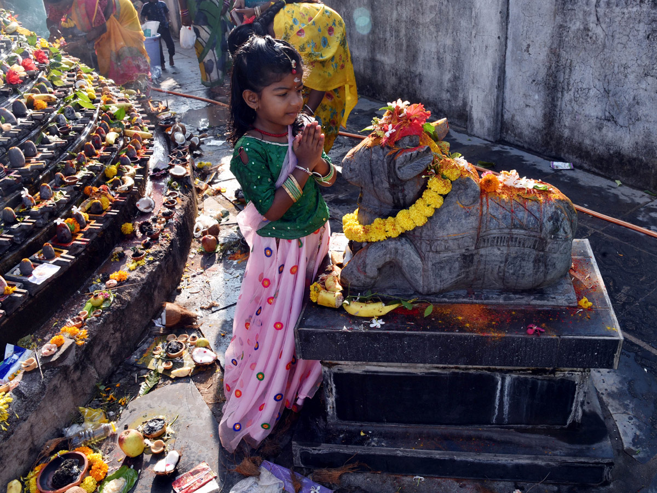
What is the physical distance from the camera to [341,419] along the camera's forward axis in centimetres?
310

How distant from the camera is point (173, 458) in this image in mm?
3109

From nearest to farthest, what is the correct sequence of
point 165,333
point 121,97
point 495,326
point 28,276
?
point 495,326
point 28,276
point 165,333
point 121,97

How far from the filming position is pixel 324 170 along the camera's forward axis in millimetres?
2936

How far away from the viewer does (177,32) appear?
49.8ft

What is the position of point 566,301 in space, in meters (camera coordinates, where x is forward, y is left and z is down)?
(2.76, -1.24, 0.28)

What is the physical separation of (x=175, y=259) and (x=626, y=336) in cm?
358

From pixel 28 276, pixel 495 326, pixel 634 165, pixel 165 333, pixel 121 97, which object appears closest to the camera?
pixel 495 326

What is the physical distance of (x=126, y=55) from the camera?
8594 mm

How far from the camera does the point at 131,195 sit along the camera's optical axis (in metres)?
4.62

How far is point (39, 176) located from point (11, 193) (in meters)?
0.32

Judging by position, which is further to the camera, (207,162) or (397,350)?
(207,162)

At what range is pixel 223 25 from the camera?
32.1 ft

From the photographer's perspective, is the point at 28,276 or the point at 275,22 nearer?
the point at 28,276

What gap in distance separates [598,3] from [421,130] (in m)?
3.95

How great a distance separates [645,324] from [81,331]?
3.89 metres

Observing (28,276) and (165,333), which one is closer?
(28,276)

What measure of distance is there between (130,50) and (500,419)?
8168mm

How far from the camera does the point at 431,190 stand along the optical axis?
2.67 metres

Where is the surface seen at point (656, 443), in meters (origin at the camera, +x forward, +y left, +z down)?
(3.04, -1.88, 1.13)

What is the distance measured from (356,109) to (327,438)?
269 inches

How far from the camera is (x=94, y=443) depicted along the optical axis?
324cm

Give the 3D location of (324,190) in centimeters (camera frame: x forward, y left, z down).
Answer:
(616, 4, -65)
